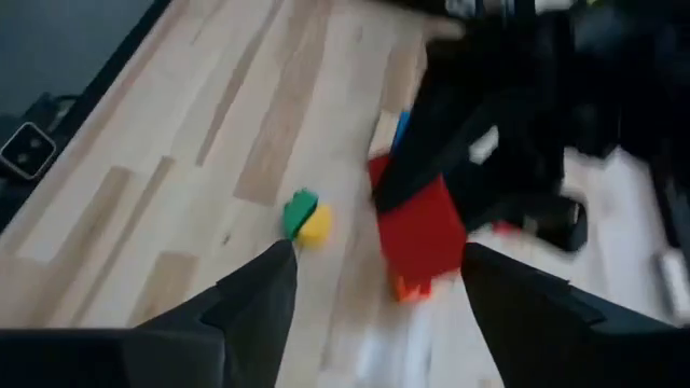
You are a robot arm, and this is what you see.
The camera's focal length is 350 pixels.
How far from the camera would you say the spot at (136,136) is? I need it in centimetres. ~39.6 cm
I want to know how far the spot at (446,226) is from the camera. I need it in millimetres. ~134 mm
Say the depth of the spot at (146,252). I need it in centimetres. ~34.1 cm
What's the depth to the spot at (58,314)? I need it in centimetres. ~30.5 cm
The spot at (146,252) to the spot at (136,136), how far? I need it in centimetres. ~14.2 cm
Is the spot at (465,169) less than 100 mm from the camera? No
